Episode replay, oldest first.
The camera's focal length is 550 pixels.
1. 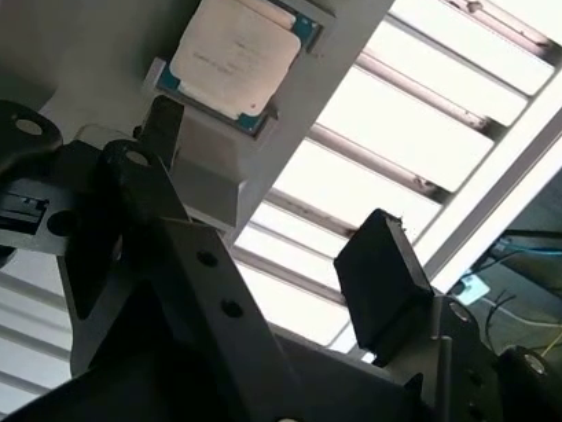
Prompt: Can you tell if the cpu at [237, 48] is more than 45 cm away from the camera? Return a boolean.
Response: False

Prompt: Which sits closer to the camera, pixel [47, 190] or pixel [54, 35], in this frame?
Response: Pixel [47, 190].

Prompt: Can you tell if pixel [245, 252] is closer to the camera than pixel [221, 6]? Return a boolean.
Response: False

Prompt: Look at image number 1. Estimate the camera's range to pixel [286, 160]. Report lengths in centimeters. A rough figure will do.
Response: 26 cm.

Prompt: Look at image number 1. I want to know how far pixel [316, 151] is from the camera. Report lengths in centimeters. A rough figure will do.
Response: 26 cm.

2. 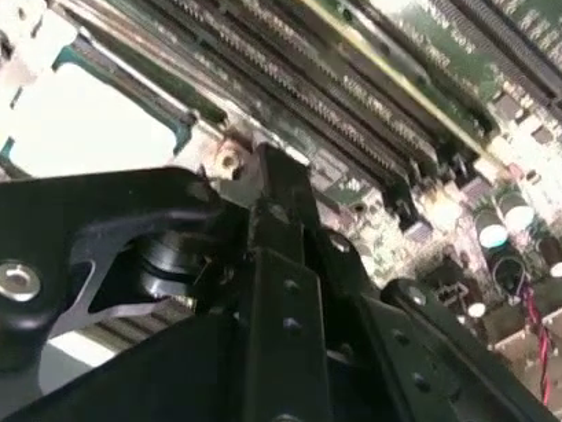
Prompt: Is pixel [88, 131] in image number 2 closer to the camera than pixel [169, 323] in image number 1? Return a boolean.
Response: False

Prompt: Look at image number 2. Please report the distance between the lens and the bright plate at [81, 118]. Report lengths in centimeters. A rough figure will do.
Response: 15 cm.

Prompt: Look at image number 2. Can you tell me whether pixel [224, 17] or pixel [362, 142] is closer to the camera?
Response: Pixel [224, 17].

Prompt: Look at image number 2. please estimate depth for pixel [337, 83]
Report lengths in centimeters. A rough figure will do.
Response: 15 cm.

